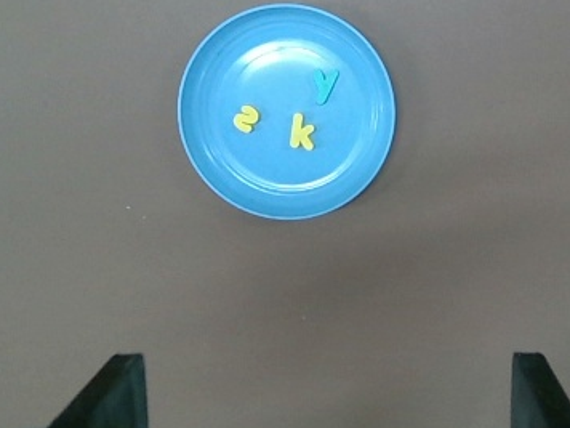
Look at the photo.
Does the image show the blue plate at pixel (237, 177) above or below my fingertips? above
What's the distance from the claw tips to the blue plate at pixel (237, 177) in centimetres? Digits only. 43.7
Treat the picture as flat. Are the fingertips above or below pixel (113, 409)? above
